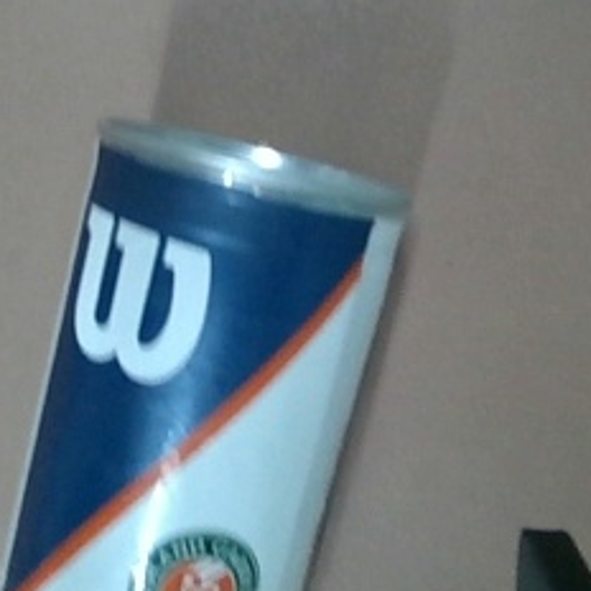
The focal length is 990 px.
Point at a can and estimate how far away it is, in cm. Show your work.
Location: (184, 510)
Edge pixels: (29, 460), (320, 527)
Apparent size = √((320 - 29)² + (527 - 460)²) = 299 px
Real size ≈ 6.8 cm
Distance from the camera = focal length · real size / apparent size = 990 · 6.8 / 299 = 22.5 cm
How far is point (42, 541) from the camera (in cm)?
21.9
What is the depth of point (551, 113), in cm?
26.7
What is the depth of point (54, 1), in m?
0.273
